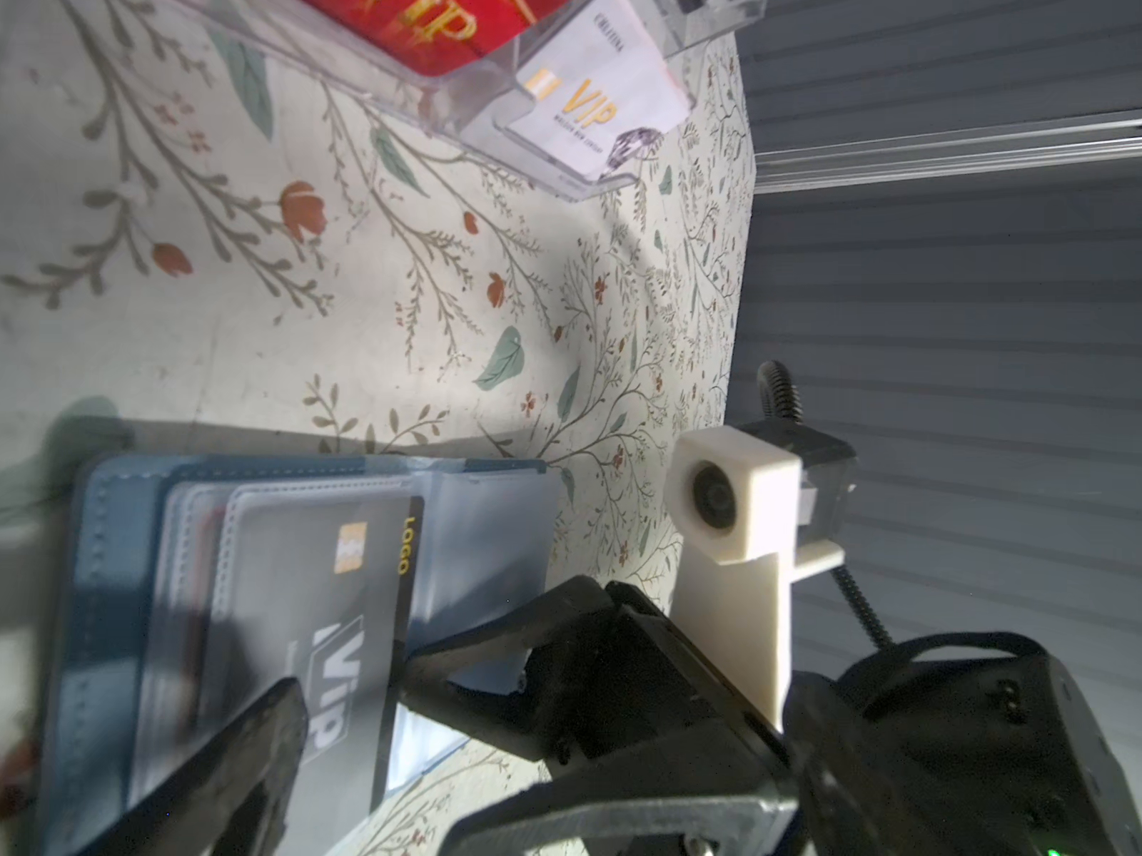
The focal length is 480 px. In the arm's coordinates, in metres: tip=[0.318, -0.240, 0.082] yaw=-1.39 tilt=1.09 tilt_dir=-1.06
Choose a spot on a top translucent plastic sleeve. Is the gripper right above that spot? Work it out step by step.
Top translucent plastic sleeve: at (486, 533)
Spot straight below the gripper: (344, 628)
Gap right in the image ~ 0.058 m
Gap up in the image ~ 0.004 m
Image right, in the arm's axes = (cos(yaw), sin(yaw)) = (cos(-1.39), sin(-1.39)) = (0.180, -0.984)
Image up, in the arm's axes = (-sin(yaw), cos(yaw)) = (0.984, 0.180)
Move = gap right * image right + gap up * image up = 0.058 * (0.180, -0.984) + 0.004 * (0.984, 0.180) = (0.014, -0.056) m
New position = tip + move = (0.318, -0.240) + (0.014, -0.056) = (0.332, -0.296) m
Length of the move = sqrt(0.014**2 + (-0.056)**2) = 0.058 m
Lined up (within 0.02 m)? 0.058 >= 0.02, so no
